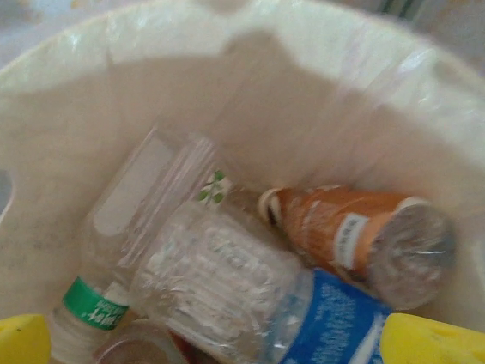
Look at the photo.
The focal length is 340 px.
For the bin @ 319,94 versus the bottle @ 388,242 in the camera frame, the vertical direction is up.
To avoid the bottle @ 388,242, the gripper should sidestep left.
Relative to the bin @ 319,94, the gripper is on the left.
